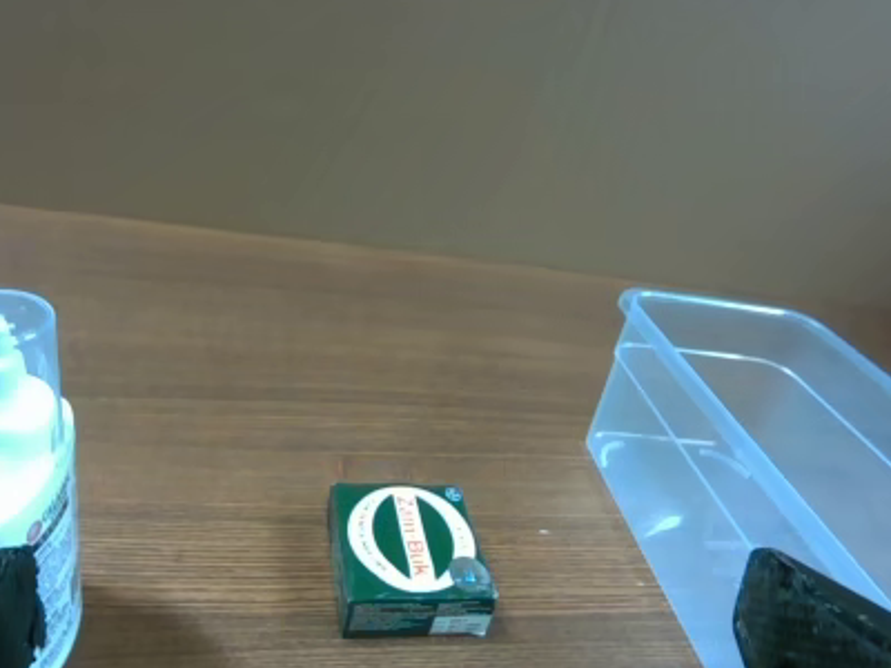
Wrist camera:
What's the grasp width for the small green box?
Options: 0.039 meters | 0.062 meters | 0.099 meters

0.062 meters

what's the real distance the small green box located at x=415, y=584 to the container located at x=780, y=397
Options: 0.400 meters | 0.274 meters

0.274 meters

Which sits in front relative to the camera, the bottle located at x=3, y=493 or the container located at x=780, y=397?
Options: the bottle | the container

the bottle

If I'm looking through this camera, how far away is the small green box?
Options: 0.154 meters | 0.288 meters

0.288 meters

